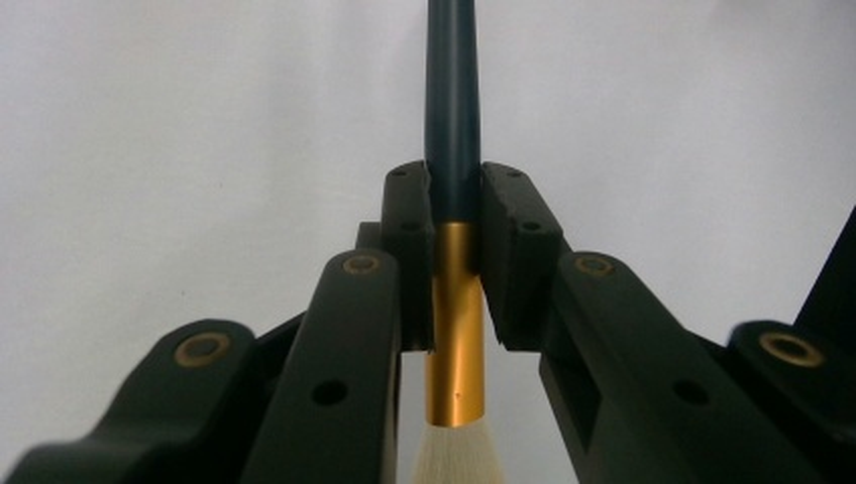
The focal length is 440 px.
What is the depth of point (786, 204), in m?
0.184
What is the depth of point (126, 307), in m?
0.144
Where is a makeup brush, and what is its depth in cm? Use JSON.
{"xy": [459, 150], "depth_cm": 10.7}
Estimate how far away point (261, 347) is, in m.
0.071
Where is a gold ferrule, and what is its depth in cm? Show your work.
Location: (455, 357)
Opposite edges: (455, 224), (455, 426)
Apparent size = 426 - 224 = 202 px
Physical size ~ 4.8 cm
Distance from the camera = focal length * physical size / apparent size = 440 * 4.8 / 202 = 10.5 cm
